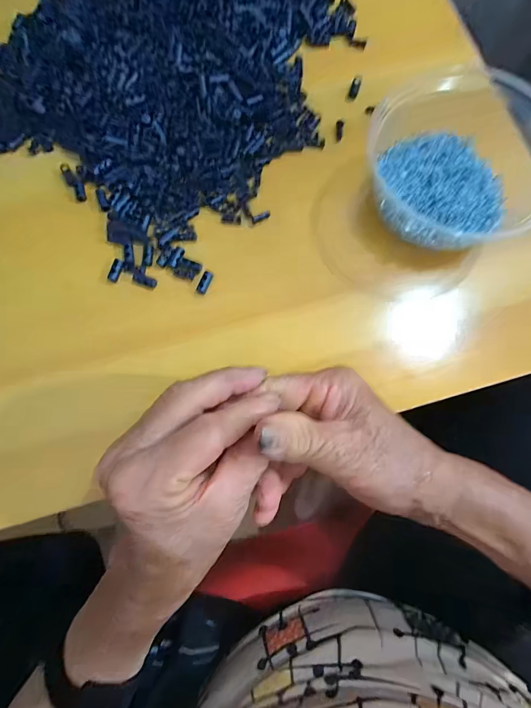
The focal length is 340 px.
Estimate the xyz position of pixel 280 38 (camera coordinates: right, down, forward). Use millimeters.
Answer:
(14, -290, 316)

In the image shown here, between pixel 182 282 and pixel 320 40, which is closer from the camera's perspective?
pixel 182 282

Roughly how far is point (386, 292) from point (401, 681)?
0.269 metres

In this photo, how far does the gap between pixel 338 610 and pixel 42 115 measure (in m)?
0.486

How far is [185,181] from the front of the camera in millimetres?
287

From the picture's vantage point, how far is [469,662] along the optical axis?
25.9 centimetres

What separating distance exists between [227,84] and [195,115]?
3.9cm

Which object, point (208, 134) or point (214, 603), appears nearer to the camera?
point (208, 134)

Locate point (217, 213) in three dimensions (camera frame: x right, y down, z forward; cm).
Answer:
(-4.0, -11.8, 28.8)

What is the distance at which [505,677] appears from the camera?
261mm

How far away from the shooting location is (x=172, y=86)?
11.87 inches

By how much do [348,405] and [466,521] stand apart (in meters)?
0.092

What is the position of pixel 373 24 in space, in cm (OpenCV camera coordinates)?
(10.3, -31.6, 32.9)

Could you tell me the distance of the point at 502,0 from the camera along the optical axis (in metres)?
0.569

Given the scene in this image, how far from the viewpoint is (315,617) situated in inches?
10.95

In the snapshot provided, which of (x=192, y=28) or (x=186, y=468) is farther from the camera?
(x=192, y=28)

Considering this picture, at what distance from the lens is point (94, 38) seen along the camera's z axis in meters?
0.304

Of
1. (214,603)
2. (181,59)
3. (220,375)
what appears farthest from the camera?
(214,603)

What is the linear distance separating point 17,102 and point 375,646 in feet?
1.725

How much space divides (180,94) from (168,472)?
0.318 m

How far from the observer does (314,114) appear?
0.306 m

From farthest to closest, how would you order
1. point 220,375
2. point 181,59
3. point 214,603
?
point 214,603 > point 181,59 > point 220,375

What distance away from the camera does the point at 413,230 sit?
0.848ft
